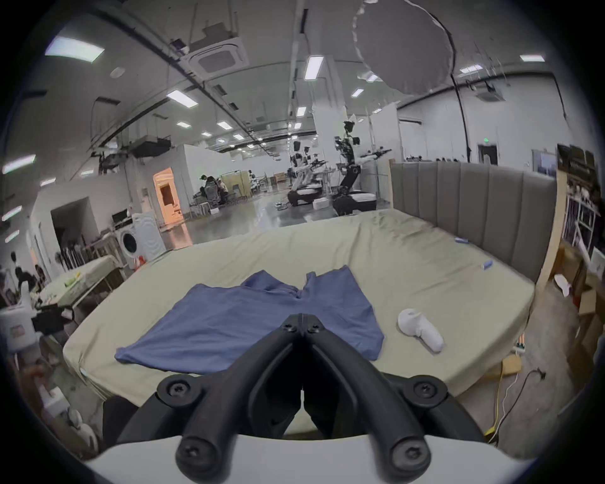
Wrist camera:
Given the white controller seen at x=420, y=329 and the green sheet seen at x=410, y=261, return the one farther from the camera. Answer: The green sheet is more distant.
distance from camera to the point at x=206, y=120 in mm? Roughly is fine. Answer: 6126 mm, roughly.
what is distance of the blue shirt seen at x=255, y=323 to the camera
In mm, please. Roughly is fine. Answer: The camera is 427 mm from the blue shirt seen at x=255, y=323.
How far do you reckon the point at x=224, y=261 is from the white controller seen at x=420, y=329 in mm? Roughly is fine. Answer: My estimate is 860 mm.
